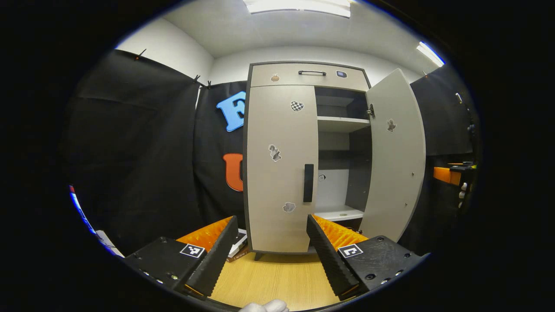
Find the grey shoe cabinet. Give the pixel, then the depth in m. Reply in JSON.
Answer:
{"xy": [303, 74], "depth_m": 0.437}

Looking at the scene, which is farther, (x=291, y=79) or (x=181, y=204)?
(x=181, y=204)

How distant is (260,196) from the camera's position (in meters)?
0.458

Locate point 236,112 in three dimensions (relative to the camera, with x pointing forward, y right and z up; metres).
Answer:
(0.920, -0.277, 0.376)

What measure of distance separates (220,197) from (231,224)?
0.917 m

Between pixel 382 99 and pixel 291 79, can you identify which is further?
pixel 291 79

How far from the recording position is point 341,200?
71.1 centimetres

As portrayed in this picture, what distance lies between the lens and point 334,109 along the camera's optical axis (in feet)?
2.140

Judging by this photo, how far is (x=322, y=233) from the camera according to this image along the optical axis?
0.101 m

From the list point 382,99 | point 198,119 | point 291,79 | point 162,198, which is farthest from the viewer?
point 198,119

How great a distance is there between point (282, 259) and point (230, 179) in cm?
67.3

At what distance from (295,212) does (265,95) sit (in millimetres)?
489

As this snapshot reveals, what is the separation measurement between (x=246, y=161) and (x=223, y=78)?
1392mm

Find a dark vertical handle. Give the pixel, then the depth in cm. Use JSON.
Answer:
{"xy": [308, 183], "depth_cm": 42.6}

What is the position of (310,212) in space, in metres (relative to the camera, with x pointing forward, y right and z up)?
(0.447, 0.125, -0.222)

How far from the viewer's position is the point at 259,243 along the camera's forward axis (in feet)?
1.549

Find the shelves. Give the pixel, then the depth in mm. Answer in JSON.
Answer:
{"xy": [340, 124], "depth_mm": 487}

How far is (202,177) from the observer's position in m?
0.925

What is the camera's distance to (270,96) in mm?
448

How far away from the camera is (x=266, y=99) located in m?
0.449
